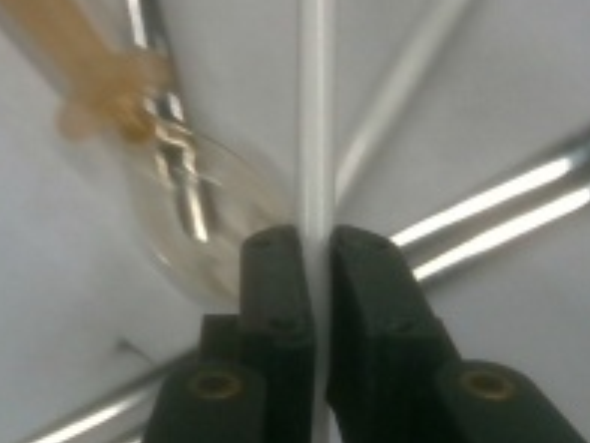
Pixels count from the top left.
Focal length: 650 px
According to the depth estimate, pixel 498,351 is 14.2 centimeters from the camera.
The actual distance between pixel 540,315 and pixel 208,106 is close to 8.8 centimeters.
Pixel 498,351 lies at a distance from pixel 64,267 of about 9.8 centimeters.
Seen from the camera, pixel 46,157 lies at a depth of 15.0 centimeters.
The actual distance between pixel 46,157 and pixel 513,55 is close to 11.1 centimeters.
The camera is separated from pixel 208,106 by 15.2 centimeters.
